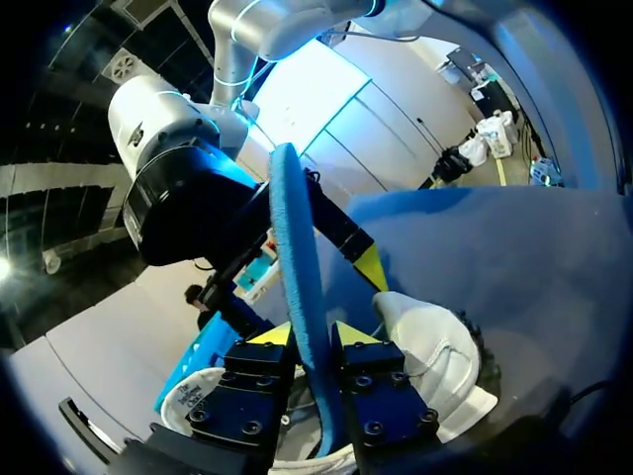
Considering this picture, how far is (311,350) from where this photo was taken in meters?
0.079

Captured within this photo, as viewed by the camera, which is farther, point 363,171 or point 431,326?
point 363,171

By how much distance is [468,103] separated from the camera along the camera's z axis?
1.619 m

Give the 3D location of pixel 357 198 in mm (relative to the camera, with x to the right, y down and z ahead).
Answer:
(187, -192, 889)

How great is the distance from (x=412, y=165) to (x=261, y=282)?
1.960 meters

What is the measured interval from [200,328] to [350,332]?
81.84 inches

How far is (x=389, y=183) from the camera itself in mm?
2050

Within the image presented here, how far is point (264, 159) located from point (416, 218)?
77.74 inches

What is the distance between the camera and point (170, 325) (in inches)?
73.72

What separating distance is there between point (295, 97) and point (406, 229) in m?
1.477

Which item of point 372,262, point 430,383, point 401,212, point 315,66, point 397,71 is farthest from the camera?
point 397,71

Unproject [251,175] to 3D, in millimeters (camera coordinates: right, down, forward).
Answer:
(-676, -715, 2095)

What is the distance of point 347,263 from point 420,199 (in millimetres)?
226

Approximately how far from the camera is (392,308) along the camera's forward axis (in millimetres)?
92

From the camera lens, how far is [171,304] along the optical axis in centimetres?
206.4

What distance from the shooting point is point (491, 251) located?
0.575ft

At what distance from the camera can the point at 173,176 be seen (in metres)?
0.074

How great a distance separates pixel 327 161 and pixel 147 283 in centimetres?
259.3

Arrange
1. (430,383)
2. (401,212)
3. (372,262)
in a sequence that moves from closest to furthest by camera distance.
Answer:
(430,383) < (372,262) < (401,212)

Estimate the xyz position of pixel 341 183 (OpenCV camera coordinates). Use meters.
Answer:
(0.273, -0.597, 2.055)

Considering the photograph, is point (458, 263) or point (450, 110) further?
point (450, 110)

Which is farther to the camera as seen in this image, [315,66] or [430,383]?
[315,66]

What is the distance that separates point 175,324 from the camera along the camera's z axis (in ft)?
6.335
